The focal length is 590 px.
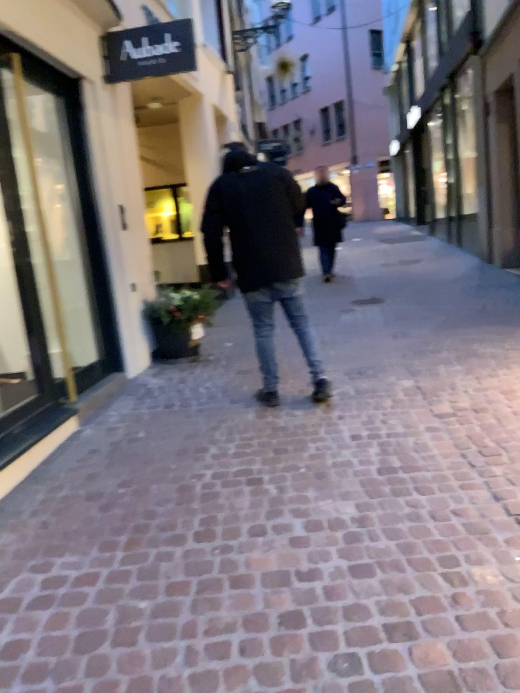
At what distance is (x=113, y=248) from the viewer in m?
4.64

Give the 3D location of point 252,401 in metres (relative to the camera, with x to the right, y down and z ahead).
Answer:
(-0.05, 0.37, 3.93)

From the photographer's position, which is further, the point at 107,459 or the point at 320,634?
the point at 107,459

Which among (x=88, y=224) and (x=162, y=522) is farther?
(x=88, y=224)

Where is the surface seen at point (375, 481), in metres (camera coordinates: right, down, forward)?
(0.53, 0.62, 2.71)

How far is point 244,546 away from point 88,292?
2.93 meters

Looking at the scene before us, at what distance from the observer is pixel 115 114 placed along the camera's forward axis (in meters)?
4.74

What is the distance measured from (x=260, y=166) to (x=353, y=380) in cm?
162

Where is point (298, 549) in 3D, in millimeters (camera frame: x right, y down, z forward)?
(147, 766, 2224)

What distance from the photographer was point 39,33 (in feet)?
11.8

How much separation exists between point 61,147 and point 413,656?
4064mm

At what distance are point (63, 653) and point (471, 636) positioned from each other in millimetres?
1216

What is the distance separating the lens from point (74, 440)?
11.4ft

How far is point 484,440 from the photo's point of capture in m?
3.07

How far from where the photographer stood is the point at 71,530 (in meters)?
2.46

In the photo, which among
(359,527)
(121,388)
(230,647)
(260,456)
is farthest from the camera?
(121,388)

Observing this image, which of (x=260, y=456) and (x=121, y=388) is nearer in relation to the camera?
(x=260, y=456)

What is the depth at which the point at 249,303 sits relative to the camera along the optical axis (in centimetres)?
374

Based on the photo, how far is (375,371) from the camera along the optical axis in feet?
14.1

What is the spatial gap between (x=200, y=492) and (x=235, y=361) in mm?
2300

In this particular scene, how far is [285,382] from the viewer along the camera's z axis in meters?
4.28

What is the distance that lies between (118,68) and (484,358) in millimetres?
3576

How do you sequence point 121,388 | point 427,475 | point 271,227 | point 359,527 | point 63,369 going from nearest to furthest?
point 359,527 < point 427,475 < point 271,227 < point 63,369 < point 121,388
